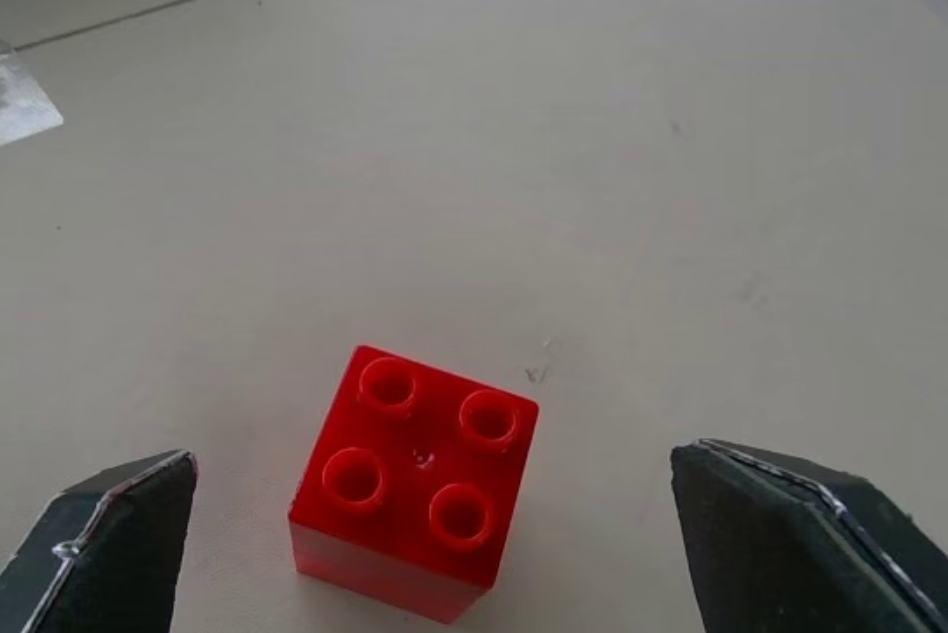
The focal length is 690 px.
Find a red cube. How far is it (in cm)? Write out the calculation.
Position in the image: (417, 481)
Edges: (310, 452), (511, 519)
Size in pixels = √((511 - 310)² + (519 - 452)²) = 212 px
Physical size ≈ 3.1 cm
Distance from the camera = focal length × physical size / size in pixels = 690 × 3.1 / 212 = 10.1 cm
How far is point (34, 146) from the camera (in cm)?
15.9
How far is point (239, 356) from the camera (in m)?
0.140
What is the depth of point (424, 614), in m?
0.120
